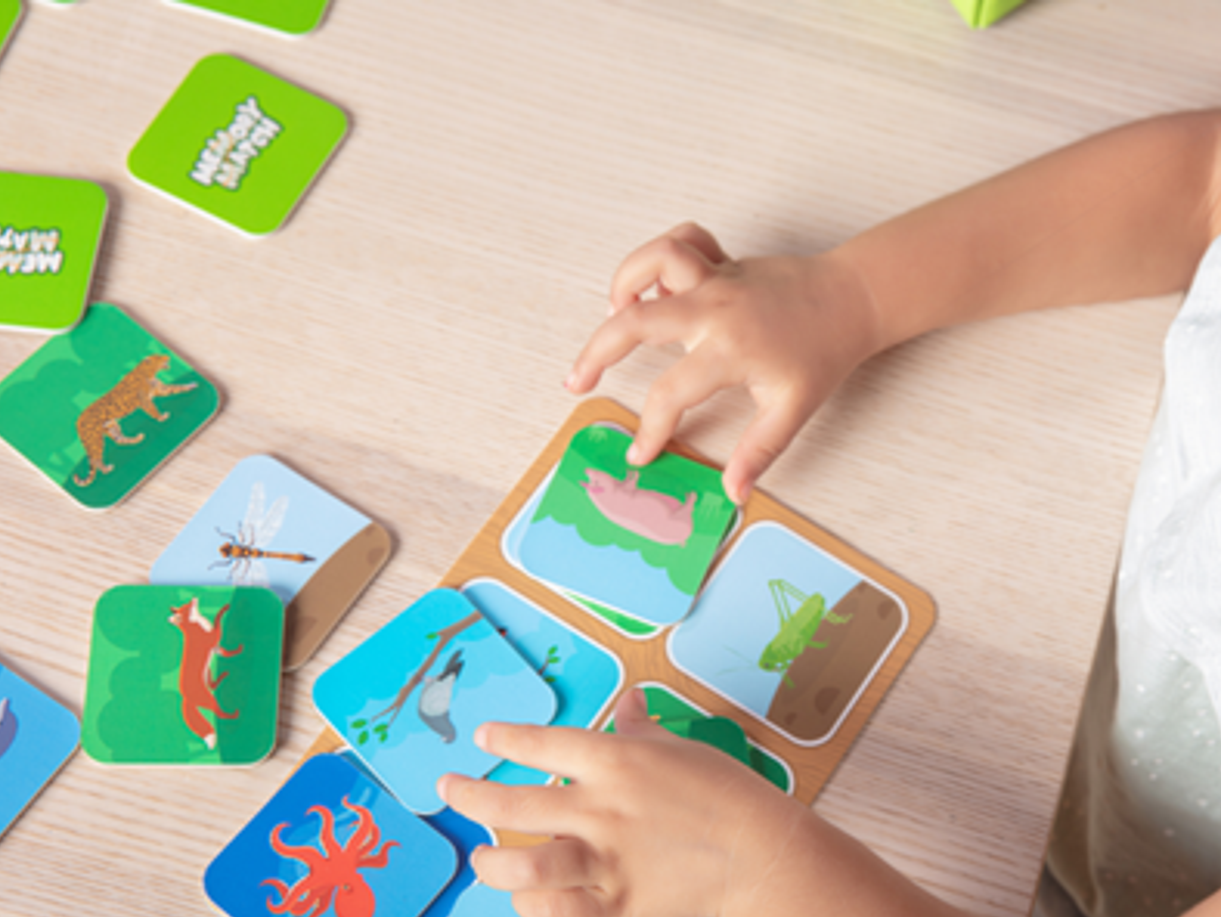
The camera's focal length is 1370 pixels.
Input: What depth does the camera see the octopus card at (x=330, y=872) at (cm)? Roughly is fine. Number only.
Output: 42
